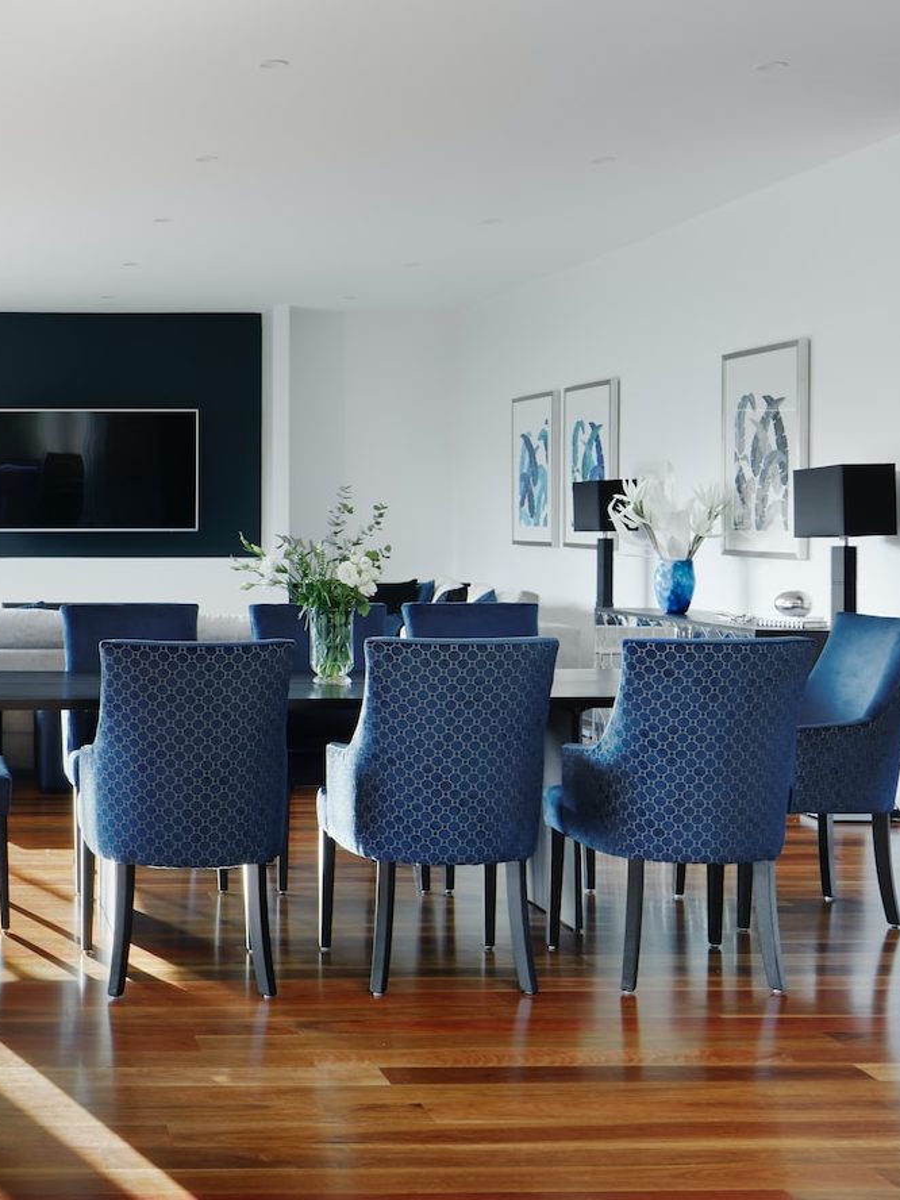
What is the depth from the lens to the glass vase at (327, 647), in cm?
508.2
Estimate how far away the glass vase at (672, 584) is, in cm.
775.4
